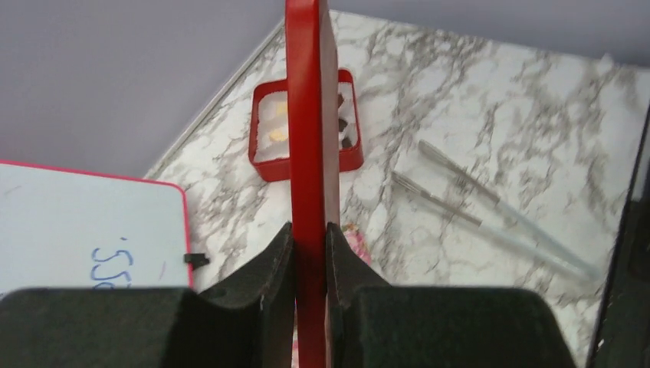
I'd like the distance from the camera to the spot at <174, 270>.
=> 47.7 cm.
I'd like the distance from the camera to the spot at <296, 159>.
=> 12.7 cm.
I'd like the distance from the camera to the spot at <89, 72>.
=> 49.9 cm.
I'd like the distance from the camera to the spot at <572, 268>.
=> 42.4 cm.
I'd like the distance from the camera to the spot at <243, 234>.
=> 53.8 cm.
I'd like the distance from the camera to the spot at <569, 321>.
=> 39.8 cm.
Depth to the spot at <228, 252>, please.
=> 52.6 cm.
